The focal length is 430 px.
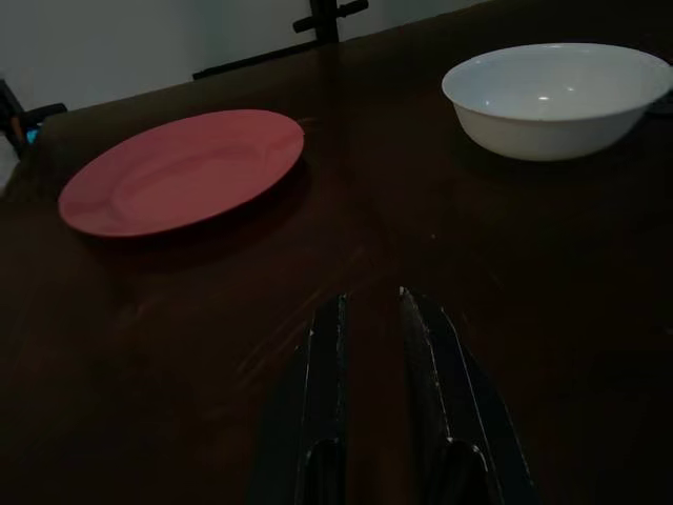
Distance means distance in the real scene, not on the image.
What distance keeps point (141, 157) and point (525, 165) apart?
32.6 cm

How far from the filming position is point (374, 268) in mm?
247

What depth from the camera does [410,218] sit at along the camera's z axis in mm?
277

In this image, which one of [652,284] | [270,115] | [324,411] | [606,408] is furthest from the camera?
[270,115]

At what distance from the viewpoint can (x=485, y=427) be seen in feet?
0.22

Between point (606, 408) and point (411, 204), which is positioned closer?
point (606, 408)

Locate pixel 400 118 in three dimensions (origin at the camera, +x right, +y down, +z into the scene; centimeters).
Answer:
(5.7, -12.2, 39.5)

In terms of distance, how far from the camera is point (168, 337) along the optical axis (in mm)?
233

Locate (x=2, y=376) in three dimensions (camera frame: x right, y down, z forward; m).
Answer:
(-0.185, 0.070, 0.234)

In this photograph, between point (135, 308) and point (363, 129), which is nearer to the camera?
point (135, 308)

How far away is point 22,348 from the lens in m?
0.25

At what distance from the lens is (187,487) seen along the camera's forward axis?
0.566 ft

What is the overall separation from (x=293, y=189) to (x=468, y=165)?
132 millimetres

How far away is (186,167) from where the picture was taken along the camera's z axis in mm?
369

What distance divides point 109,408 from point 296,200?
0.18 m

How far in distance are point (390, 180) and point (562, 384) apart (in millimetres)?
184

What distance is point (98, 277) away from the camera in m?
0.29

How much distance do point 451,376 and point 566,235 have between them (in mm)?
201

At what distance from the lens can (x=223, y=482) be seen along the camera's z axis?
0.565 ft

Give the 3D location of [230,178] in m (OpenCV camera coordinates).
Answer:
(-0.086, -0.057, 0.340)

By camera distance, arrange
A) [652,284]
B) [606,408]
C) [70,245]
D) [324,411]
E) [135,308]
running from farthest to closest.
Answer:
[70,245]
[135,308]
[652,284]
[606,408]
[324,411]

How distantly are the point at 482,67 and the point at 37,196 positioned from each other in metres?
0.42

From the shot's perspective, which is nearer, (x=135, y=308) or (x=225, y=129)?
(x=135, y=308)
